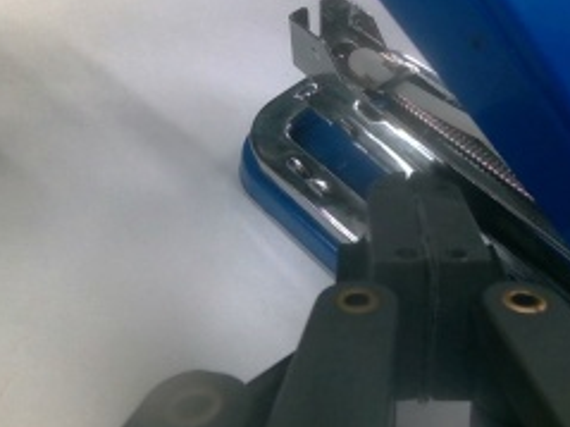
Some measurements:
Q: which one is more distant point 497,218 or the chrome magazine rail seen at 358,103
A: chrome magazine rail seen at 358,103
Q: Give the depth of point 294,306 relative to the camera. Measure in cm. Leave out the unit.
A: 11.8
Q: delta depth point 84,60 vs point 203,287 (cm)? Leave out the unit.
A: 5.0
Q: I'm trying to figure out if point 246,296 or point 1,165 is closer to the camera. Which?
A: point 246,296
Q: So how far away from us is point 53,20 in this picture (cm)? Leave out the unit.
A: 18.8
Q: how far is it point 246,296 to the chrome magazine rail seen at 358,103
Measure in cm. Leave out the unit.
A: 5.0
